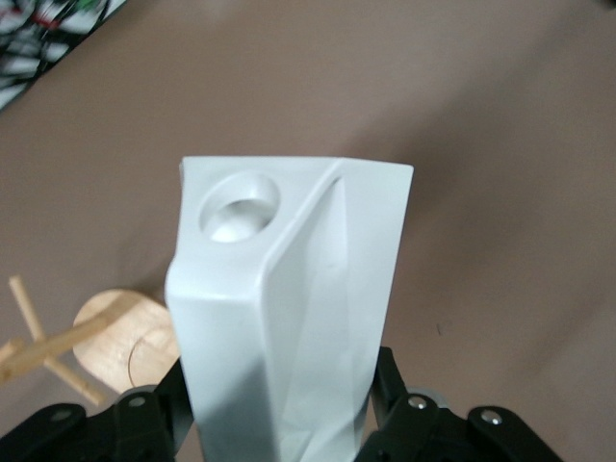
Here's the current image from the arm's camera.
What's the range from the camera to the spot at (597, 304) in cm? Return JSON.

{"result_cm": 60.5}

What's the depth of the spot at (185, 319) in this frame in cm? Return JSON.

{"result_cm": 9.2}

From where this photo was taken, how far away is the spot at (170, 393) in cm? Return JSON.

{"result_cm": 11.9}

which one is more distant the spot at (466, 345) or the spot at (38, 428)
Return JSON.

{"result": "spot at (466, 345)"}

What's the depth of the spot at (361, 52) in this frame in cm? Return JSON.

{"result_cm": 57.0}

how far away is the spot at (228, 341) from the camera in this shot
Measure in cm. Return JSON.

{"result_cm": 9.7}

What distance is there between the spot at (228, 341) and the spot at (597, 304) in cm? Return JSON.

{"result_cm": 71.1}

